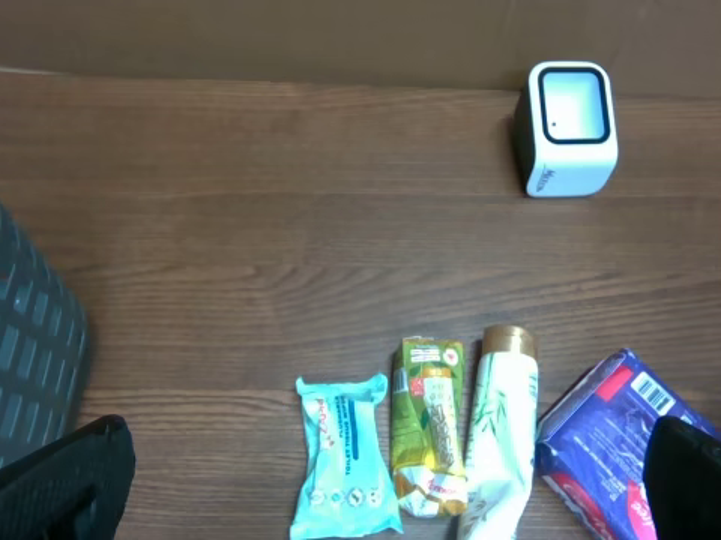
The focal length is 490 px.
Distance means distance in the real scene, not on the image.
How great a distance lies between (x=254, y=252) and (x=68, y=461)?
416 mm

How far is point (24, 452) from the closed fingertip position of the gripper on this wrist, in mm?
323

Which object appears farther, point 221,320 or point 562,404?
point 221,320

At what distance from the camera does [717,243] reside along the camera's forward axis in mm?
509

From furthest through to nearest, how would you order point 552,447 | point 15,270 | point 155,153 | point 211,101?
point 211,101 > point 155,153 > point 552,447 > point 15,270

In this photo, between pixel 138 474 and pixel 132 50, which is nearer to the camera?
pixel 138 474

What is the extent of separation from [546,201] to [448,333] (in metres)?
0.194

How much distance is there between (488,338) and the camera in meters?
0.422

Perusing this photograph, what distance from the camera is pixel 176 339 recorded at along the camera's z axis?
0.447 m

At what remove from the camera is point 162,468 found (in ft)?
1.312

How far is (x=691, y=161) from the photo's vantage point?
0.557m

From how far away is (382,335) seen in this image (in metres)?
0.455

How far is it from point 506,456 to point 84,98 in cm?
58.3

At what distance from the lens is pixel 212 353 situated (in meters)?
0.443

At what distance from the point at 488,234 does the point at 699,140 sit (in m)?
0.311

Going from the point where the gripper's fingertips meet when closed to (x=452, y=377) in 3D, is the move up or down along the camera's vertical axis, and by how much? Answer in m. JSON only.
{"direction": "down", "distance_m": 0.053}

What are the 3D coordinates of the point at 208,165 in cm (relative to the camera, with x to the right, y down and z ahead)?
(-16.4, -11.2, 53.3)

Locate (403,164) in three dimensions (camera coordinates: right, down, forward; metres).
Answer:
(0.048, -0.118, 0.542)

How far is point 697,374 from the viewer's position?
446mm

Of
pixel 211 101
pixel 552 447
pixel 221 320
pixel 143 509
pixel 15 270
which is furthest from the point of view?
pixel 211 101

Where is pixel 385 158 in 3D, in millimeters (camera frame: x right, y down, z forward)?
(28, -125, 544)

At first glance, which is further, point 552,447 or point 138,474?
point 138,474

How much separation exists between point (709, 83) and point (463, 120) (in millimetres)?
318

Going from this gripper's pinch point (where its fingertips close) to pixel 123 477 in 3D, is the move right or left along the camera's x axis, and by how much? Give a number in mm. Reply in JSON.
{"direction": "left", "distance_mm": 49}

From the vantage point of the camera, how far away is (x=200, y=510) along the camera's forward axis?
387 millimetres

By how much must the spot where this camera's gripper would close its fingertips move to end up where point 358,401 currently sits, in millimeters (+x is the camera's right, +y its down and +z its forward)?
(-5, 74, 306)

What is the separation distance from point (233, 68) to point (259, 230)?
0.230 m
